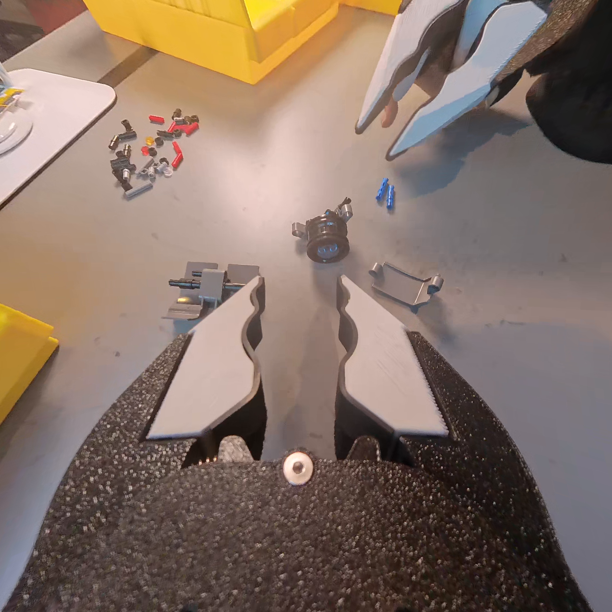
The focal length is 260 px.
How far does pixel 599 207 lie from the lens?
20.7 centimetres

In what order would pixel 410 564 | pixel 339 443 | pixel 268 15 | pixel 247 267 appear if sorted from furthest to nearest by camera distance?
pixel 268 15 > pixel 247 267 > pixel 339 443 > pixel 410 564

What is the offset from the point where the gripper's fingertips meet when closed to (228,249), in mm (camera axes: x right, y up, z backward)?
(-62, 30, -52)

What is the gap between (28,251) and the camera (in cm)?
20.9

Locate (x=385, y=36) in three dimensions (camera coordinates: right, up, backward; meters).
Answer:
(0.100, 0.339, -0.323)

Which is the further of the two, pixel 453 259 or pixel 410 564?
pixel 453 259

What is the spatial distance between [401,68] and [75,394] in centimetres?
29.3

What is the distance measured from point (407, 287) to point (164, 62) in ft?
1.315

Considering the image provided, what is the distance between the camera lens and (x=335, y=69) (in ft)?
0.980

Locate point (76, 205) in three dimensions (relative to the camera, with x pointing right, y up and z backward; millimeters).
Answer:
(-203, 89, -227)

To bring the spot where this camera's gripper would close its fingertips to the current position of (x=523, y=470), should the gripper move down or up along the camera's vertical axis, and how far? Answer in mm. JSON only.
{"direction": "down", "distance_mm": 50}

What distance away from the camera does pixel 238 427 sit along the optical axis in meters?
0.068

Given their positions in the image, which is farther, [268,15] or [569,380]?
[268,15]

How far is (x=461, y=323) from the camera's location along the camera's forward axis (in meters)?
0.174

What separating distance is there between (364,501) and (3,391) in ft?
0.636

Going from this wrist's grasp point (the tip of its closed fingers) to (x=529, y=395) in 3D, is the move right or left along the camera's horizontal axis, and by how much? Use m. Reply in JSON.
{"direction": "right", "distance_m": 0.134}

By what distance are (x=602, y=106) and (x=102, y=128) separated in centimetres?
47.4

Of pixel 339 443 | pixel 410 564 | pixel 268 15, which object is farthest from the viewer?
pixel 268 15

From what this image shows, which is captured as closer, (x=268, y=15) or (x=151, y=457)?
(x=151, y=457)

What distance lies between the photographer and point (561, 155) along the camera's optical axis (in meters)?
0.232

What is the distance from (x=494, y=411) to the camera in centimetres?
15.2

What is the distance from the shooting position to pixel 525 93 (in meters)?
0.268

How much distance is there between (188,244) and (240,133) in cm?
13.9

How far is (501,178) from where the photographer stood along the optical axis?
0.735 feet

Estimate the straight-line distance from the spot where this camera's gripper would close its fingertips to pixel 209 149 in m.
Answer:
0.196

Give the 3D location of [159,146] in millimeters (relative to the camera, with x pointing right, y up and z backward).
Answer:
(-145, 159, -255)

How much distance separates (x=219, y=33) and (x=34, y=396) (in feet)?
1.163
